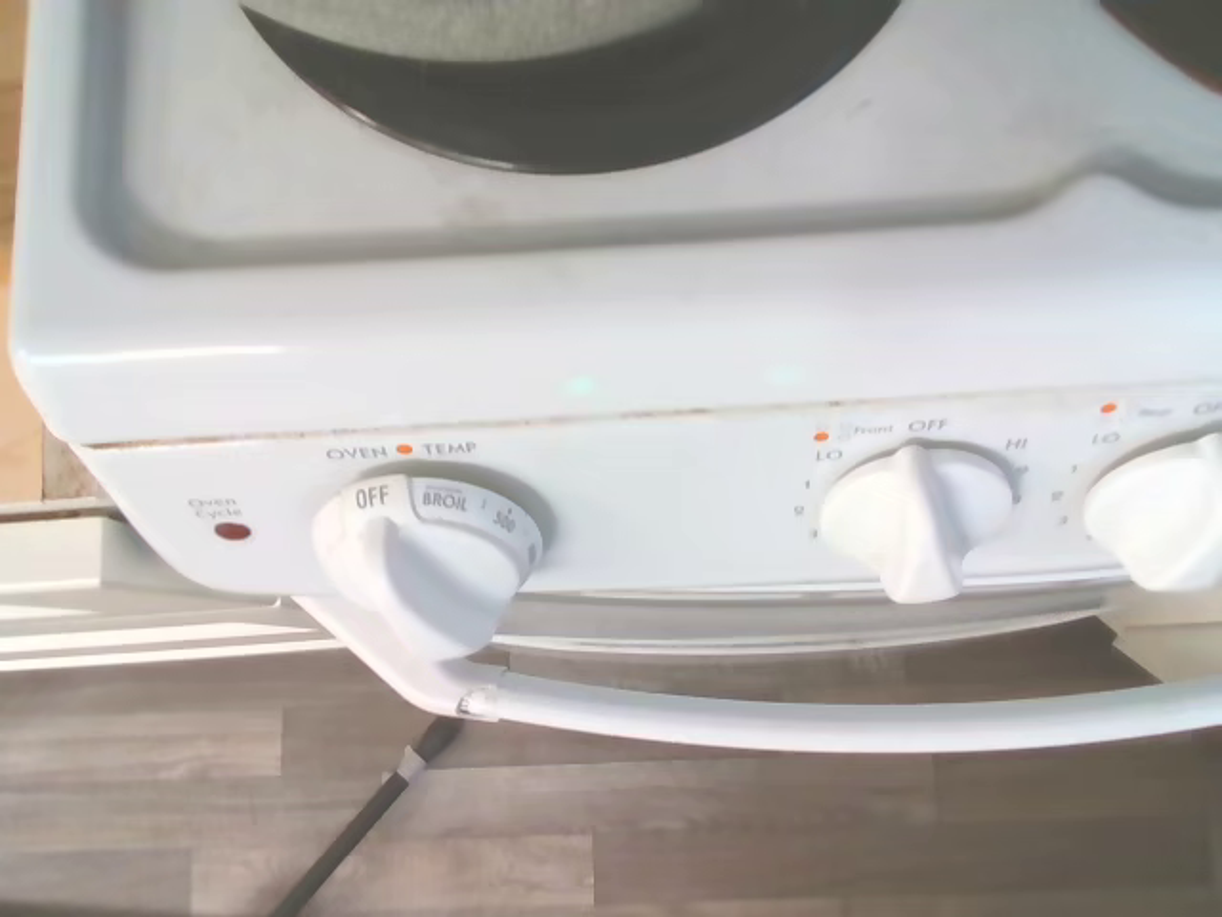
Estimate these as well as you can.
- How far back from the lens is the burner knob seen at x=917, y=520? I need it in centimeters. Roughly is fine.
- 29 centimeters or so.
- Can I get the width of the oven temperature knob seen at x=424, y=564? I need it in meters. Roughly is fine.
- 0.04 meters wide.
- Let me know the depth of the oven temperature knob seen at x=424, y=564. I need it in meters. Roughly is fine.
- I'd estimate 0.29 meters.
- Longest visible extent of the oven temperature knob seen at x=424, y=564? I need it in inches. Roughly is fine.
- Best guess, 2 inches.
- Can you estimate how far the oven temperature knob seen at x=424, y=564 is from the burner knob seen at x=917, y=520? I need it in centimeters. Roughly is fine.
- My estimate is 13 centimeters.
